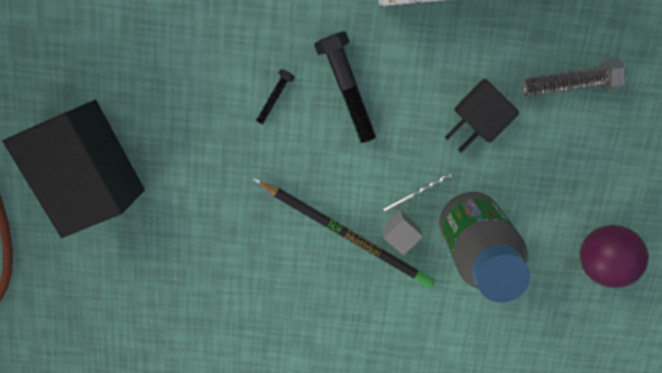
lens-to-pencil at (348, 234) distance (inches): 16
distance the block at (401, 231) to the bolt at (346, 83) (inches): 4
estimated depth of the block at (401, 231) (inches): 16
